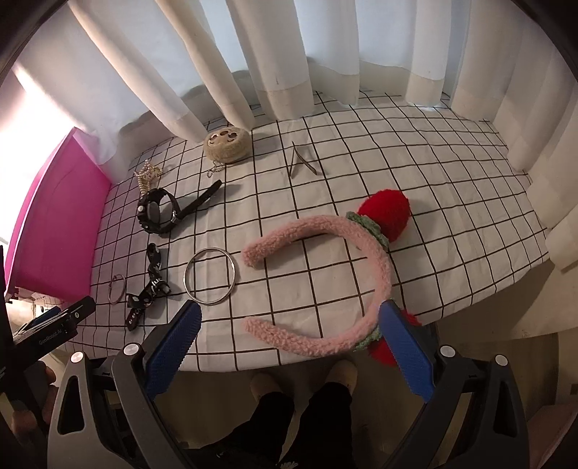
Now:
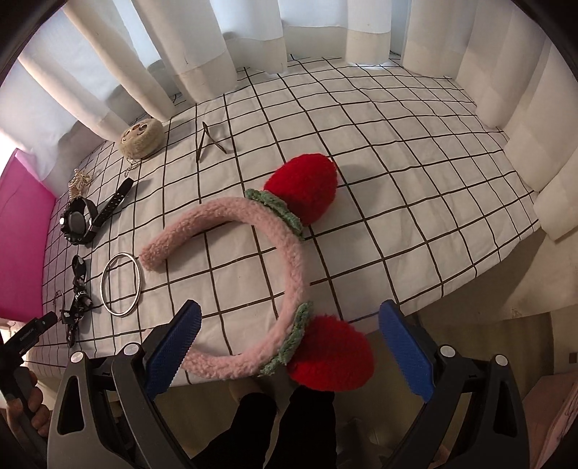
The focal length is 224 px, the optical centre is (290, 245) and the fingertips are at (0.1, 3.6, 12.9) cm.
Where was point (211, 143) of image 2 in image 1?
[301, 163]
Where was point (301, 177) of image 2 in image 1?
[389, 208]
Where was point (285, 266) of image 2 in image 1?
[378, 271]
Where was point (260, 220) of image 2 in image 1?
[360, 237]
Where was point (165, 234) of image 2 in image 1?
[273, 237]
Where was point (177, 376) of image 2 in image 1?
[268, 358]
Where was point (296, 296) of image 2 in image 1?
[386, 293]
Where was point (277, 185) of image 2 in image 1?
[372, 212]
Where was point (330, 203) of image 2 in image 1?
[403, 229]
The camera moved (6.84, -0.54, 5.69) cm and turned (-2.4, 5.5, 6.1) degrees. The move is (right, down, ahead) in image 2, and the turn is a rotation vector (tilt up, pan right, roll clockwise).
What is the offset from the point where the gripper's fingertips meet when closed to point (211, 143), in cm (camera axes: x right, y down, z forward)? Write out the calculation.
Match in image 1: (301, 163)
Lens distortion: too large to triangulate
Depth by eye ≈ 23.7 cm
Right of the camera ≈ -9.4 cm
Down from the camera ≈ -12.3 cm
From the fingertips = (right, down, depth) − fingertips = (-9.4, -12.3, 23.7) − (0.1, 3.6, 12.9) = (-9.5, -15.9, 10.8) cm
Between the fingers? no
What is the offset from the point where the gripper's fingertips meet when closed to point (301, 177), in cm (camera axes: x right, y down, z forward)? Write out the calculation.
Match in image 1: (389, 208)
Lens distortion: too large to triangulate
Depth by eye ≈ 16.5 cm
Right of the camera ≈ 0.9 cm
Down from the camera ≈ -5.2 cm
From the fingertips = (right, down, depth) − fingertips = (0.9, -5.2, 16.5) − (0.1, 3.6, 12.9) = (0.8, -8.8, 3.6) cm
Between the fingers? no
